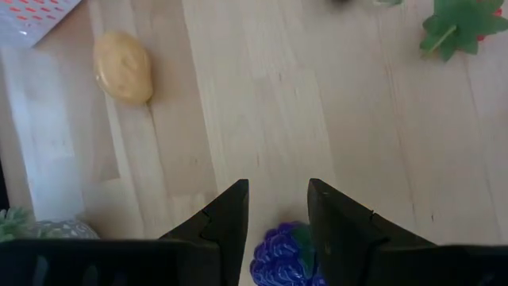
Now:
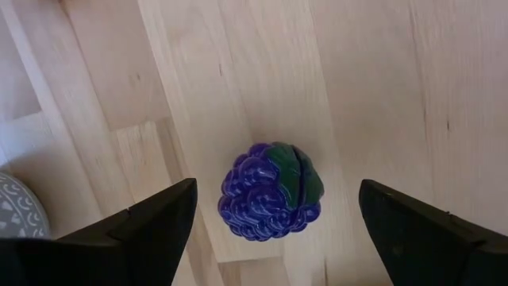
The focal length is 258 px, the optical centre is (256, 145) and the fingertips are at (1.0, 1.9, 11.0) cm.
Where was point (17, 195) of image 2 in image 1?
[85, 232]
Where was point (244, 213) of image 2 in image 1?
[272, 277]
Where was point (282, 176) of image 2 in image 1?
[301, 252]
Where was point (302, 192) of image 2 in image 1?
[316, 265]
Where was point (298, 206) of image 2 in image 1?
[313, 275]
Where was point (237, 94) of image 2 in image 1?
[269, 180]
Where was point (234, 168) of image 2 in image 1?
[266, 240]
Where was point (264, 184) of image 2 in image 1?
[288, 256]
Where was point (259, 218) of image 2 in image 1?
[284, 283]
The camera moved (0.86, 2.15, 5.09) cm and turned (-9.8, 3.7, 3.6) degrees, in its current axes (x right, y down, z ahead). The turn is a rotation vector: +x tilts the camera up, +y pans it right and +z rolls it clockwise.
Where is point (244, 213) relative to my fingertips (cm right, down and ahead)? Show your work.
Match in image 1: (272, 277)
Lens distortion: small, but the shift is too small to rely on once the turn is undone
Estimated depth ≈ 11.5 cm
Right of the camera = (x − centre x) × depth ÷ focal length = (244 − 256) × 11.5 ÷ 258 = -0.5 cm
Down from the camera = (y − centre y) × depth ÷ focal length = (213 − 145) × 11.5 ÷ 258 = 3.0 cm
Offset = (right, down, depth) − fingertips = (-0.5, 3.0, 11.5) − (1.0, 1.9, 11.0) = (-1.5, 1.1, 0.5) cm
Would the fingertips close on that exact spot? maybe
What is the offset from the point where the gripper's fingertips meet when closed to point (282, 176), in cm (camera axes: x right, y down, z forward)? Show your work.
Match in image 1: (301, 252)
Lens distortion: small
Corrected for the turn = (301, 252) rotated by (9.8, -3.7, -3.6) degrees = (287, 200)
Parallax in y = 200 − 176 = 24 px
Pixels from centre = 200 − 145 = 55 px
Depth = (focal length × move down − pixels from centre × move ahead) ÷ parallax = (258 × 2.15 − 55 × 5.09) ÷ 24 = (554.7 − 279.95) ÷ 24 = 274.75 ÷ 24 = 11.4 cm
Right of the camera = (x − centre x) × depth ÷ focal length = (282 − 256) × 11.4 ÷ 258 = 1.1 cm
Down from the camera = (y − centre y) × depth ÷ focal length = (176 − 145) × 11.4 ÷ 258 = 1.4 cm
Offset = (right, down, depth) − fingertips = (1.1, 1.4, 11.4) − (1.0, 1.9, 11.0) = (0.1, -0.5, 0.4) cm
Would the fingertips close on that exact spot? maybe
